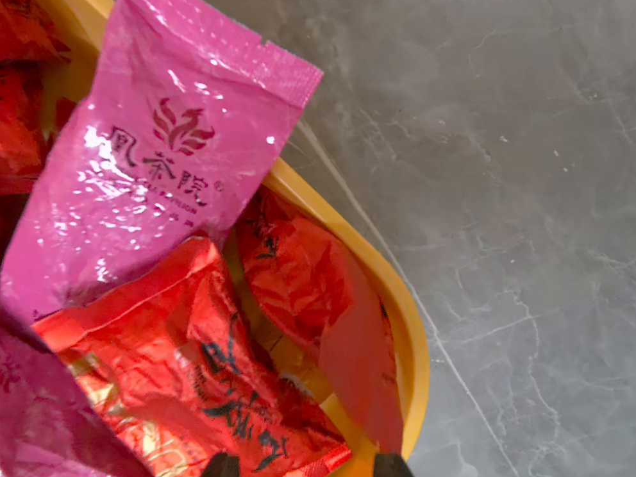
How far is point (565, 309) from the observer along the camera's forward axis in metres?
0.227

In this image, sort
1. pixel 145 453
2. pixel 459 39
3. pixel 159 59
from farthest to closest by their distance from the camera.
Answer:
1. pixel 459 39
2. pixel 145 453
3. pixel 159 59

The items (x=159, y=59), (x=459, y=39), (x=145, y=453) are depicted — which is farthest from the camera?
(x=459, y=39)

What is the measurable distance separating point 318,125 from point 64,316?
13.6cm

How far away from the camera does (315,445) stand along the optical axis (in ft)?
0.475

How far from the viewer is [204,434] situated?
0.422 feet

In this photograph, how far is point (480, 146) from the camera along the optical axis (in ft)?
0.727

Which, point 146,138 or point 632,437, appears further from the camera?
point 632,437

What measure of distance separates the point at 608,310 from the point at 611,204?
5.1 cm

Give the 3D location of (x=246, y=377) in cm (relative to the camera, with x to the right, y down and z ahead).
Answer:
(-2.1, 3.8, 12.6)

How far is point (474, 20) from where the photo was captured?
22.2 cm

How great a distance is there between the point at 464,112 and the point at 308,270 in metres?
0.133

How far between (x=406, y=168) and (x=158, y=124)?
0.134m

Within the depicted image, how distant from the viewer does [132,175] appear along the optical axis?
11.6 centimetres

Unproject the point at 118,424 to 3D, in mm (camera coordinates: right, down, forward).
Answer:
(-59, 51, 126)

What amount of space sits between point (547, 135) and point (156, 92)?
198 mm

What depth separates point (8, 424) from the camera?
12.1 centimetres

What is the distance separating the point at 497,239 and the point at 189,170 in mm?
164

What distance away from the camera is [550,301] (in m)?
0.226

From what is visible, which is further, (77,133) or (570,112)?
(570,112)

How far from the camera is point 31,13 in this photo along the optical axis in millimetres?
151

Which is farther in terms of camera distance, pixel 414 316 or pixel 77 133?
pixel 414 316

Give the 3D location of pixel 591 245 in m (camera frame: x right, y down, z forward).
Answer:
(0.141, 0.003, 0.230)
